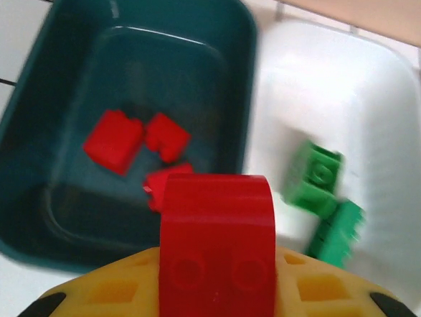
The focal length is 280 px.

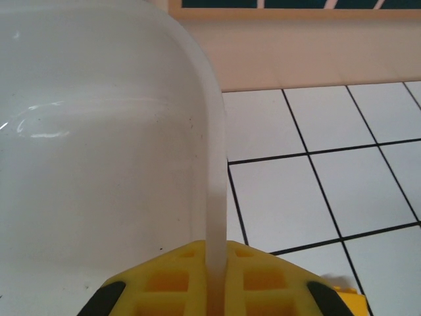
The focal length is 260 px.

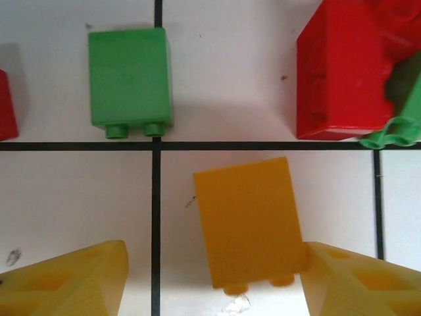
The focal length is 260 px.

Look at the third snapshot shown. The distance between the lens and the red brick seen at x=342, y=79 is 0.09m.
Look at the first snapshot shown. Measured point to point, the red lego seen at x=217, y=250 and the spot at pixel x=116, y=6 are 0.27m apart.
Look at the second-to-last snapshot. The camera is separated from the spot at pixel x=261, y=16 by 0.24m.
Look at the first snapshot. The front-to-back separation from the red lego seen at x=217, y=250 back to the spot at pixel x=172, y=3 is 0.20m.
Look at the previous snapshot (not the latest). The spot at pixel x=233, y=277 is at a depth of 0.07m.
